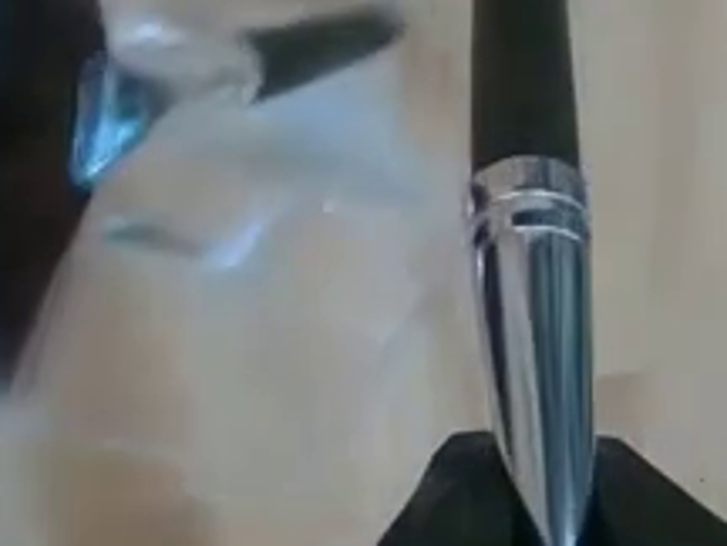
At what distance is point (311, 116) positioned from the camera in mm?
267

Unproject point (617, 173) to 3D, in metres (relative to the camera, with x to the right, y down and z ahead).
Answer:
(0.069, -0.027, 0.295)

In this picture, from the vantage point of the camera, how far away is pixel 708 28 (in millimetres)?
282

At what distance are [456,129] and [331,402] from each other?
8.4 cm

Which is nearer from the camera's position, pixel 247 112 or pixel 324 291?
pixel 247 112

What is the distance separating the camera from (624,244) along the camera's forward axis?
306mm

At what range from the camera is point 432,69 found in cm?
26.9

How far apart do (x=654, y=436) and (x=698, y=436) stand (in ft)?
0.053

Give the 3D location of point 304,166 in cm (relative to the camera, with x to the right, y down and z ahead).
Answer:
(-1.4, -2.6, 27.2)

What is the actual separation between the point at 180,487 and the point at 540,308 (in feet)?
0.754

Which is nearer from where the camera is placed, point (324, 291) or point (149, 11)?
point (149, 11)

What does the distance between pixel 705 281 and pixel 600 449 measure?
23.2cm

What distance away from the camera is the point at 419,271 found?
0.964ft

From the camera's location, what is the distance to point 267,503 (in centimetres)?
31.6

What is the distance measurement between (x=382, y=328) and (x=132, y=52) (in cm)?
9.9

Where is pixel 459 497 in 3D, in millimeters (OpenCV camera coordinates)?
(8, 18, 89)

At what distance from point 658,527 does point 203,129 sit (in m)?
0.197

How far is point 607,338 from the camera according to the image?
1.049 ft

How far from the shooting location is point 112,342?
282 millimetres

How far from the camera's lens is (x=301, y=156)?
27.0cm
